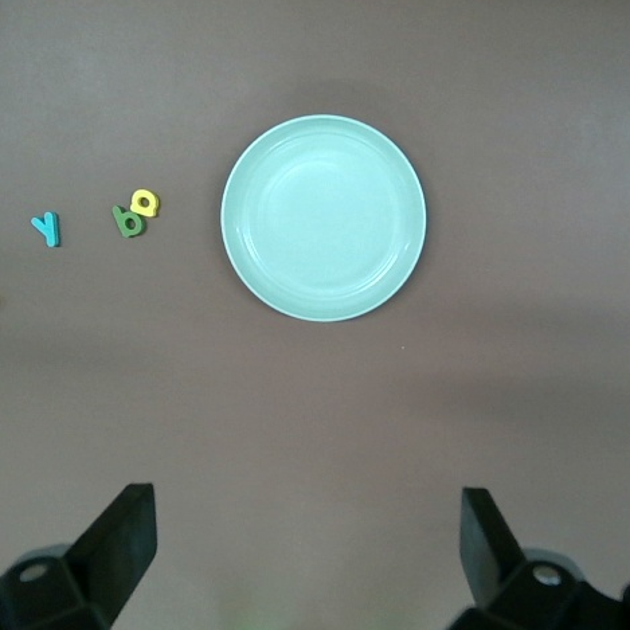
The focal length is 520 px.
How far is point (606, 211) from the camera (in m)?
0.523
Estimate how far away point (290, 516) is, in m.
0.608
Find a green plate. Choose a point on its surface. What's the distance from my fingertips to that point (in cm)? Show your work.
Where the fingertips would meet: pixel (313, 499), depth ~ 16.4 cm
Green plate: pixel (324, 219), depth ~ 51.8 cm
Forward = object depth - fingertip depth = 51.8 - 16.4 = 35.4 cm
Right of the fingertips ~ -1.2 cm
Down from the fingertips ~ -14.9 cm
Total distance = sqrt(forward**2 + right**2 + down**2) = sqrt(35.4**2 + (-1.2)**2 + (-14.9)**2) = 38.4 cm
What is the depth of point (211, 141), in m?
0.511
